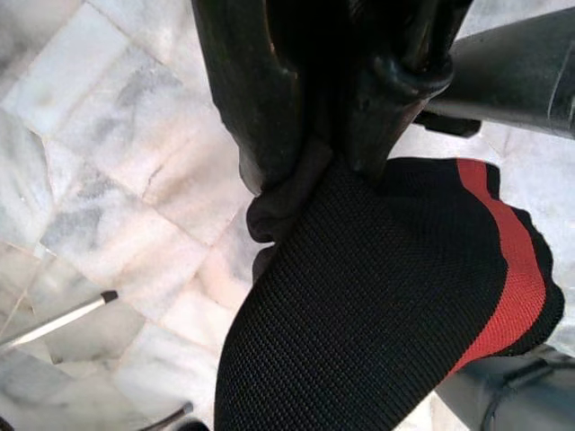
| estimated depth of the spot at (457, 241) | 3.1in |
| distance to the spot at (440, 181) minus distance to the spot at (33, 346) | -34.4in |
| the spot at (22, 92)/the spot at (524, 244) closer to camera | the spot at (524, 244) |
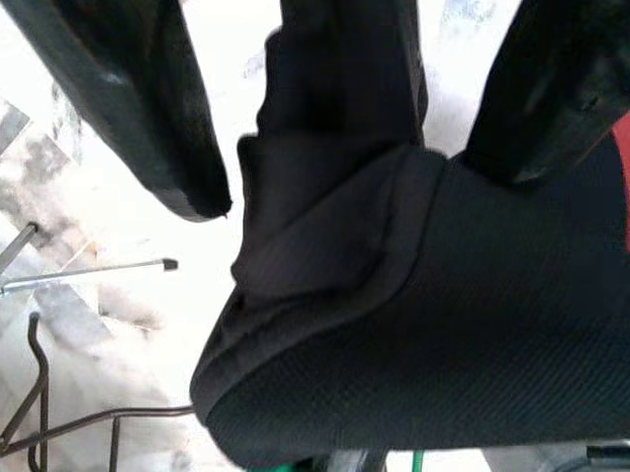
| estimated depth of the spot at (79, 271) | 33.7in |
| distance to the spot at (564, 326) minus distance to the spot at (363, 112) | -1.1in |
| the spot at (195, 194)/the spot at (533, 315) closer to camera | the spot at (533, 315) |
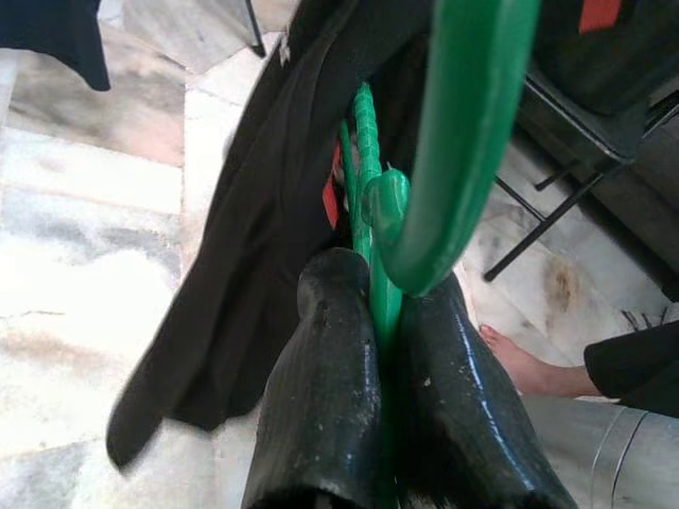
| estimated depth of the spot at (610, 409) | 12.6in |
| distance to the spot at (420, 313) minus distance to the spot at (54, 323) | -23.2in |
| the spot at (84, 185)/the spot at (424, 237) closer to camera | the spot at (424, 237) |
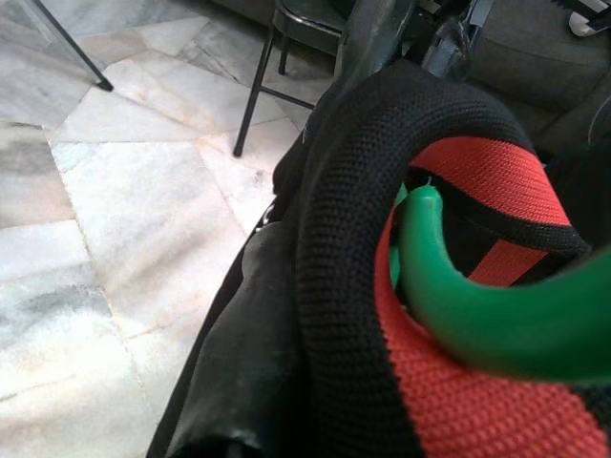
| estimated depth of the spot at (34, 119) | 35.8in |
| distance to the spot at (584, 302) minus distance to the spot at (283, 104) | -44.5in |
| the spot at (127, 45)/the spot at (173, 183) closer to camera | the spot at (173, 183) |
